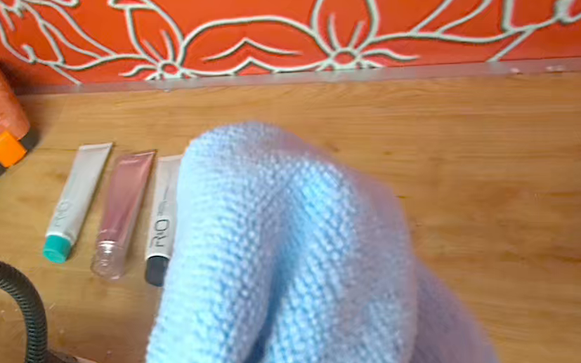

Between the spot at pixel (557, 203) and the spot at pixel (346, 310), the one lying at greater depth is the spot at pixel (557, 203).
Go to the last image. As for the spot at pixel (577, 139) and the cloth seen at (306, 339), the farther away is the spot at pixel (577, 139).
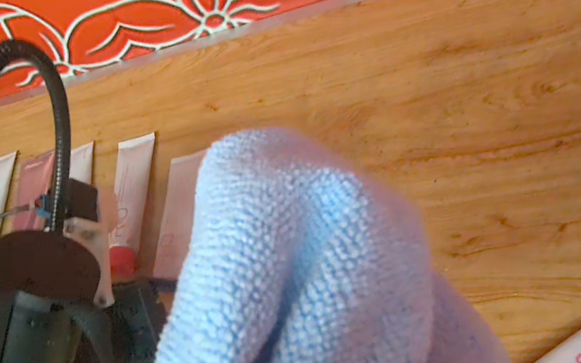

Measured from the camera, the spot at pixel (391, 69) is 20.1 inches away.
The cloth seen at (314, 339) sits 3.2 inches from the camera.
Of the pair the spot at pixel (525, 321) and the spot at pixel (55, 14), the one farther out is the spot at pixel (55, 14).
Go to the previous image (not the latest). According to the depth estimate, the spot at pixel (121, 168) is 21.9 inches from the camera.
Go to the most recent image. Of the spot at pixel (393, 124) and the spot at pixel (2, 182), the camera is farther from the spot at pixel (2, 182).
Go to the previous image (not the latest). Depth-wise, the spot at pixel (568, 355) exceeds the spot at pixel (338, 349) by 12.0 inches.
